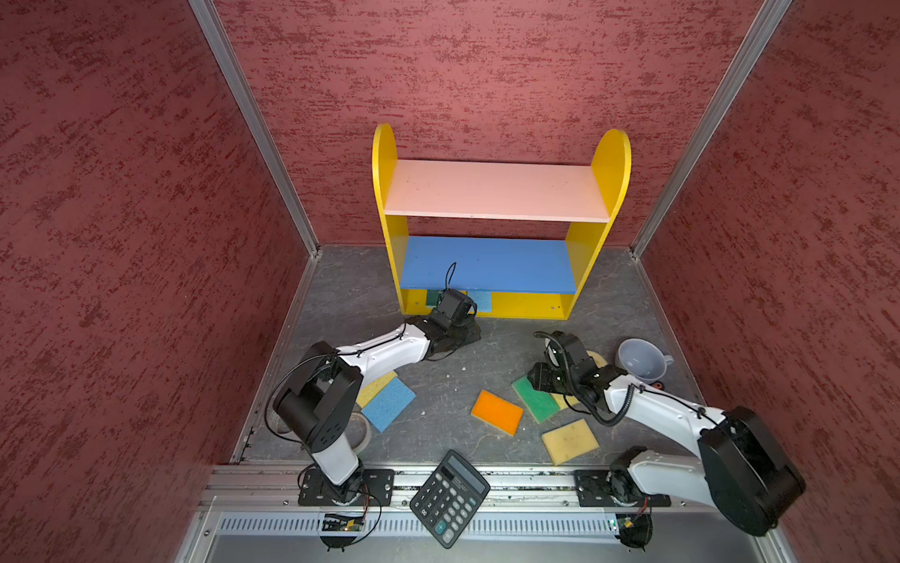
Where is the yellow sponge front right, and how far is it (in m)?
(565, 443), 0.805 m
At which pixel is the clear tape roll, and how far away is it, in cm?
(369, 431), 81.7 cm
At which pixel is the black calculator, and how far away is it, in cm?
(446, 504), 71.4 cm
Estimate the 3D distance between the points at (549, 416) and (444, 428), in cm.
26.4
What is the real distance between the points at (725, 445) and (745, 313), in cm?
52.9
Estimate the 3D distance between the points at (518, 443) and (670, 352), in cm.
53.5
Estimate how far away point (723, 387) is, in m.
0.88
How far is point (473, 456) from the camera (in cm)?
79.5
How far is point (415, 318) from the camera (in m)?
0.68
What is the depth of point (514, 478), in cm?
77.1
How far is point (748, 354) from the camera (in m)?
0.79
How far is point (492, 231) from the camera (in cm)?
121.9
